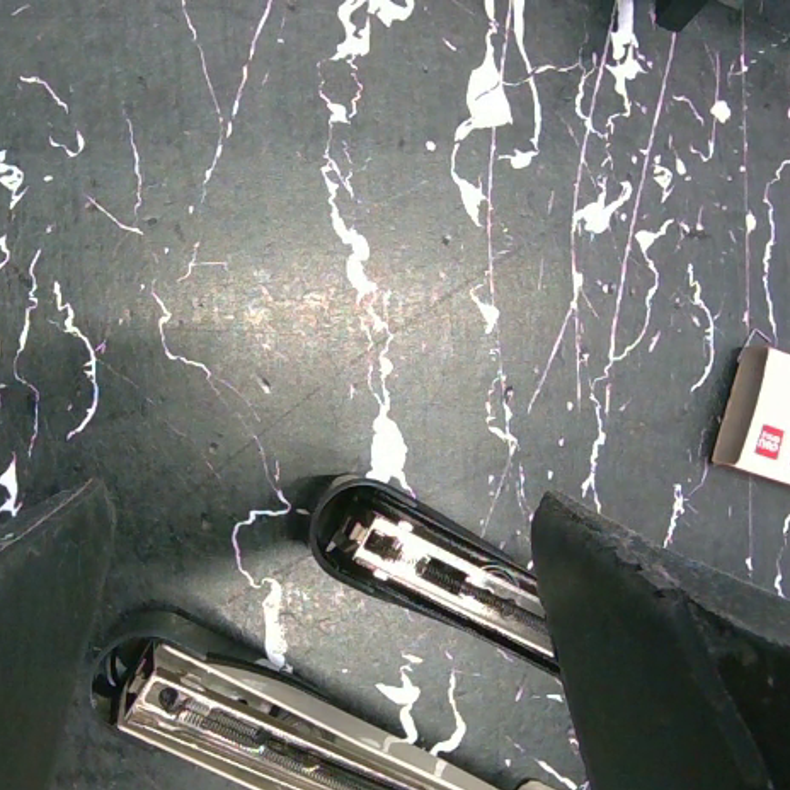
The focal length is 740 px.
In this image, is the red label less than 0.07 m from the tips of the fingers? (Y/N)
N

